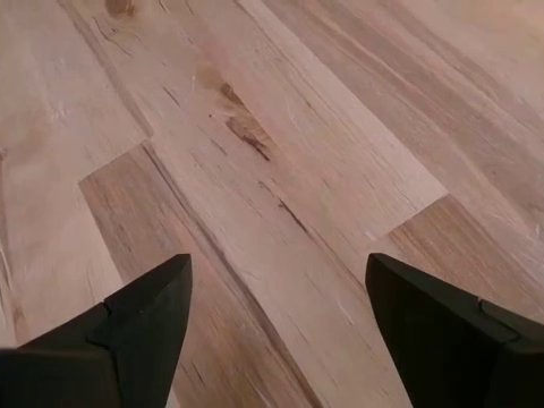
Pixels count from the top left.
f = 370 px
Input: Estimate the distance between the camera and point (197, 384). I need it in inches. Reply in plain English.
Output: 5.2 inches, roughly.
Input: Could you tell me how far apart point (294, 48) and point (197, 384) really are (inches)? Reply in plain English.
Output: Around 6.3 inches, point to point.
Input: Quick check: how far is point (291, 256) from point (316, 235) (inches)? Reply in plain English.
Output: That's roughly 0.5 inches.
Input: need distance point (178, 30) to point (84, 128)
I need it in inches. Reply in plain English.
Output: About 3.0 inches.
Input: which is deeper point (291, 256) or point (294, 48)
Reply in plain English.
Output: Point (294, 48), it's more distant.
Input: Give the depth of point (84, 128) relative to the camera. I need it in inches. Reply in plain English.
Output: Around 7.2 inches.
Input: Which has the larger depth value, point (490, 263) or point (178, 30)? Reply in plain English.
Output: I think point (178, 30).
Input: What's the distance from my viewpoint to point (316, 235) (inches)? Reply in plain English.
Output: Its depth is about 5.9 inches.
